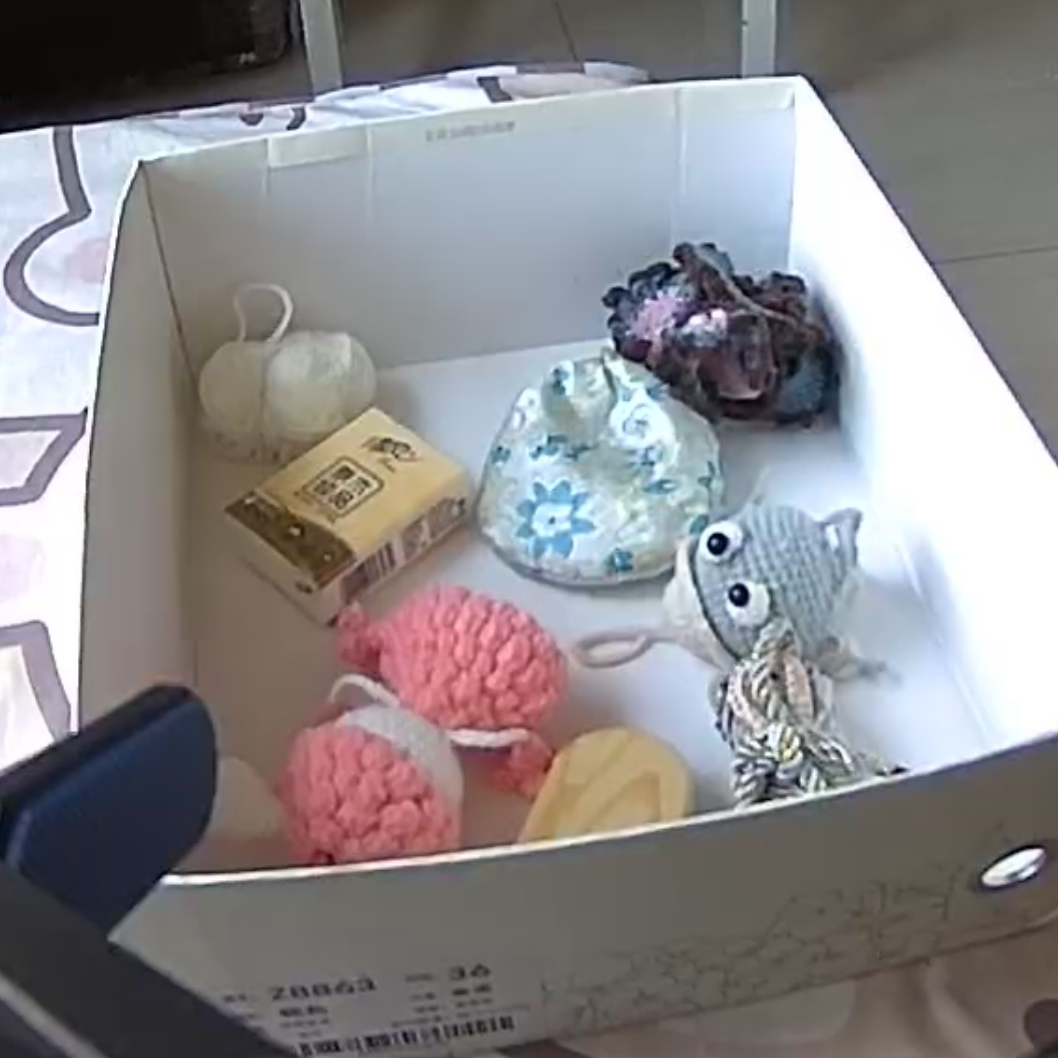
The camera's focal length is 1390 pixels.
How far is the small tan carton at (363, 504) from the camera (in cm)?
50.7
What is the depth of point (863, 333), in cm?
50.6
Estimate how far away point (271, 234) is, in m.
0.524
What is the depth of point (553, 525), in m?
0.481
